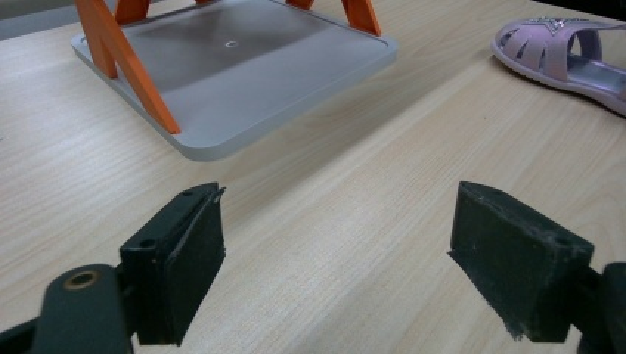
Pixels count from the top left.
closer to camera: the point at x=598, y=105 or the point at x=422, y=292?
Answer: The point at x=422, y=292
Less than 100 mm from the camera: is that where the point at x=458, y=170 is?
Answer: No
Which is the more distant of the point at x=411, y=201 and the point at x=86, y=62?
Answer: The point at x=86, y=62
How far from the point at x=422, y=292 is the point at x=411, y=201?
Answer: About 58 mm
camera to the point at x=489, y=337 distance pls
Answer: About 138 mm
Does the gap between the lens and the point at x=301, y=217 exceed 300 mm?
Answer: No
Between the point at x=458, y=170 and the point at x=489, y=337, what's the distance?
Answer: About 107 mm
